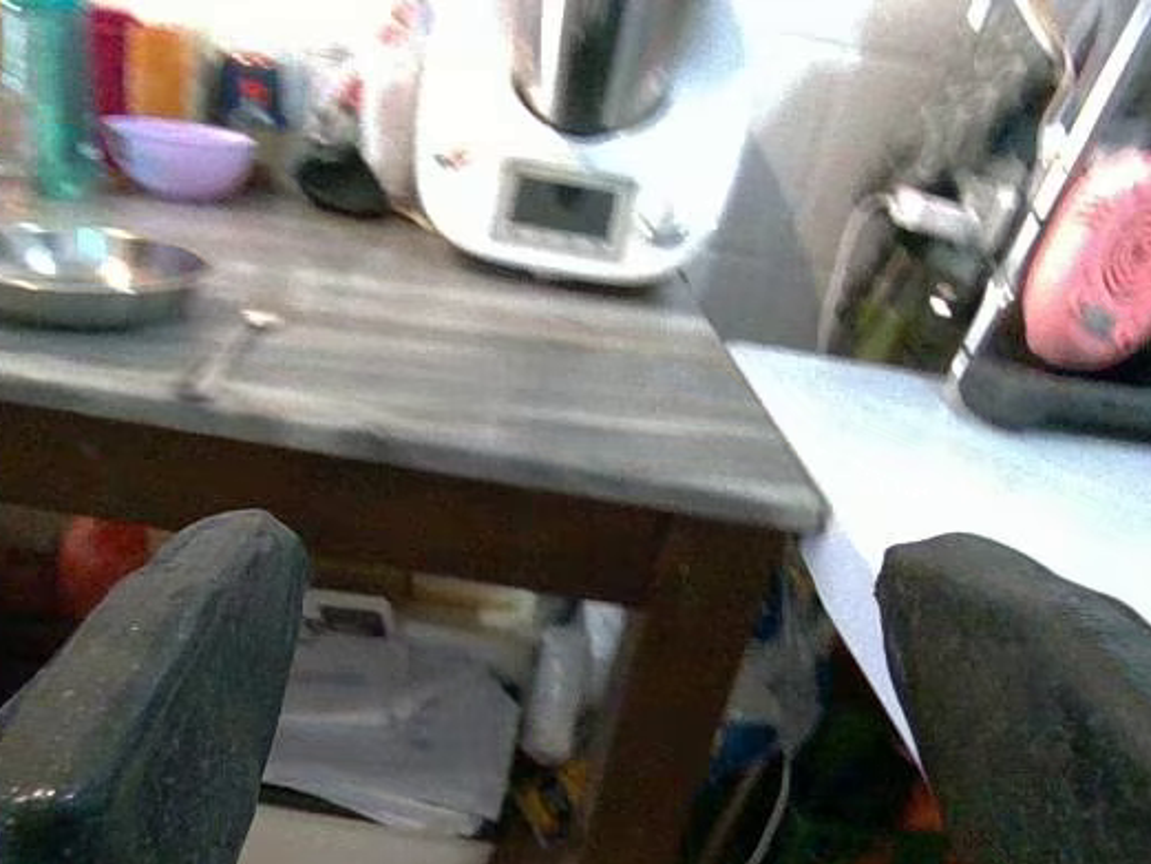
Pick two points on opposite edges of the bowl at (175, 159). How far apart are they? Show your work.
Real size ≈ 13.1 cm
Opposite edges: (110, 153), (251, 167)
Apparent size = sqrt((251 - 110)^2 + (167 - 153)^2) = 142 px
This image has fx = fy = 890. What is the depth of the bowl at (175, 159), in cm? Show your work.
Depth = focal length * real size / apparent size = 890 * 13.1 / 142 = 82.1 cm
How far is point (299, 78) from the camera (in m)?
0.977
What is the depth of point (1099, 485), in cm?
52.3
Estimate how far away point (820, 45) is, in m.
0.967
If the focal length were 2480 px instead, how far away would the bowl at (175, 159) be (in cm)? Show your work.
Depth = focal length * real size / apparent size = 2480 * 13.1 / 142 = 228.8 cm
